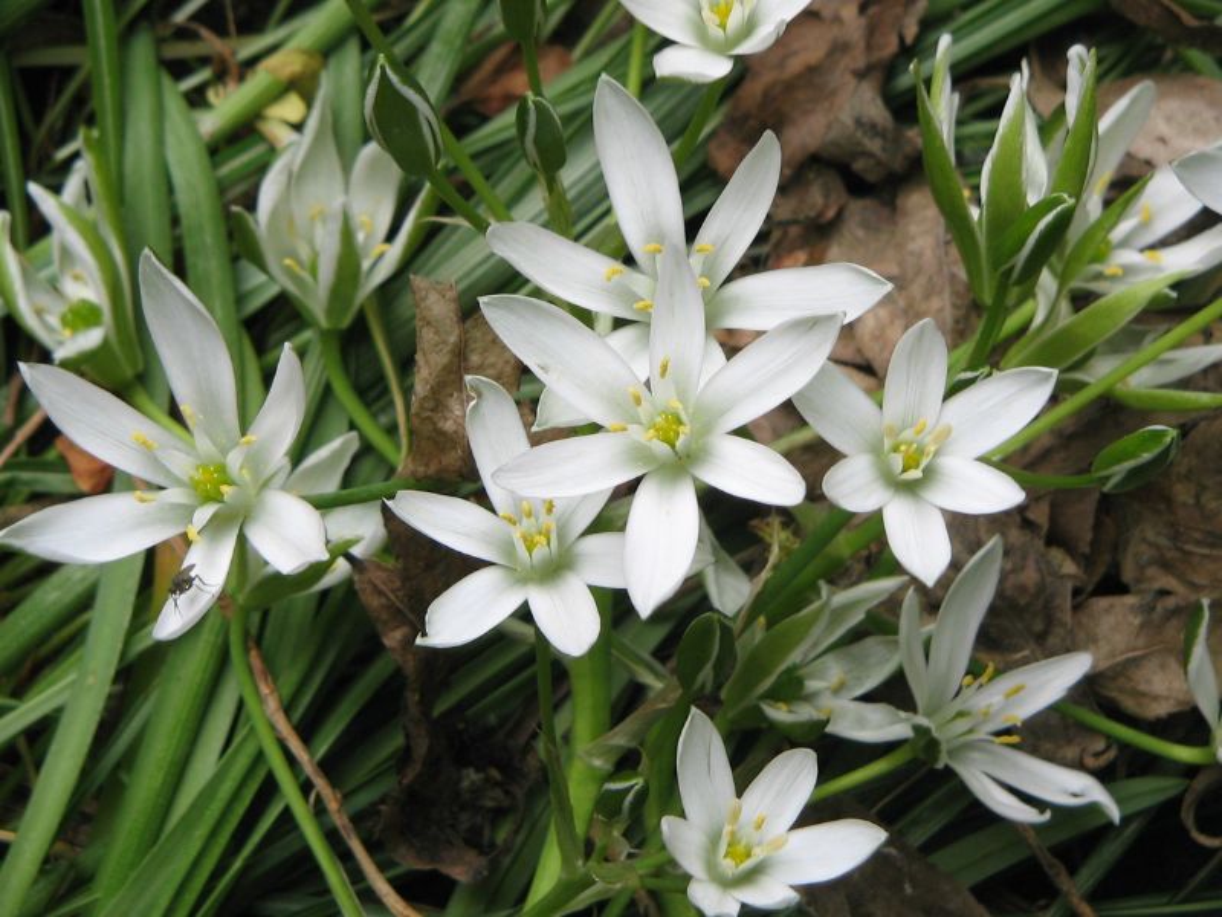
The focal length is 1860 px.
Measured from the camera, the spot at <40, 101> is 244 millimeters away.
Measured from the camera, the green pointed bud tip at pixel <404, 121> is 183 millimeters away.
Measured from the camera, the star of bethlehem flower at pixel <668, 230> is 187 millimeters away.
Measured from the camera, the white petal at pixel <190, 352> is 185 millimeters away.
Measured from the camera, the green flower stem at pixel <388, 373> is 220 millimeters away.
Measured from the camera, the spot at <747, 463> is 173 millimeters away.
